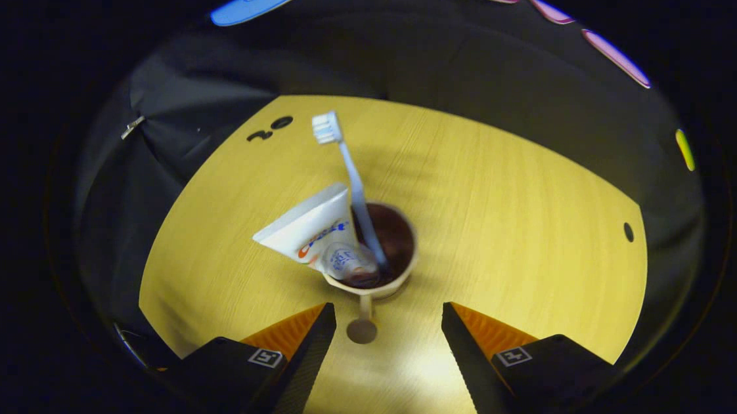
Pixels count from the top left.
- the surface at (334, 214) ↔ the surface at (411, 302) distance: 19 cm.
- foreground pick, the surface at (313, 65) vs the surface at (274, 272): The surface at (274, 272).
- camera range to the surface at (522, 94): 23 cm.
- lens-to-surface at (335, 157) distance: 34 cm.
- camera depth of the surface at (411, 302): 22 cm.
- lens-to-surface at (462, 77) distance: 26 cm.
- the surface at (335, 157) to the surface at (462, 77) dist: 26 cm.
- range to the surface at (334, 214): 9 cm.
